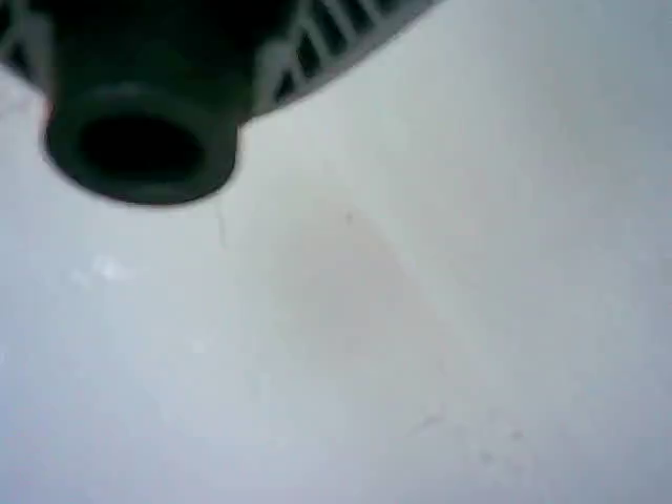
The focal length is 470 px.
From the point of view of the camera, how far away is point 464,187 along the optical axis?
8.62 inches

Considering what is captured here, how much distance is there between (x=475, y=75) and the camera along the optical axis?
21.3 cm

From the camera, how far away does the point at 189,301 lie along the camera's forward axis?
248mm

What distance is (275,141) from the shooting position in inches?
9.07

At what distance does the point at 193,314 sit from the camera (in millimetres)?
248

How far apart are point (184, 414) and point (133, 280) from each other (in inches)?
2.99

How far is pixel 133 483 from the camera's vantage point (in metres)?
0.26

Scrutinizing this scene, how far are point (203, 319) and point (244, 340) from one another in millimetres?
24

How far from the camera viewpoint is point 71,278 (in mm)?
257

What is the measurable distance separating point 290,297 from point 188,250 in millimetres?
59

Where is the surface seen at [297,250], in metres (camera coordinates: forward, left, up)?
(0.235, 0.025, 0.001)

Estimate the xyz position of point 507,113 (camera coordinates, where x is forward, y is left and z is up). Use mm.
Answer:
(213, -72, 62)

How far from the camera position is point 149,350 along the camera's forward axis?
25.4 cm

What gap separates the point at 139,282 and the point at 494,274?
18.1 centimetres

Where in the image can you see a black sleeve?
(142,147)
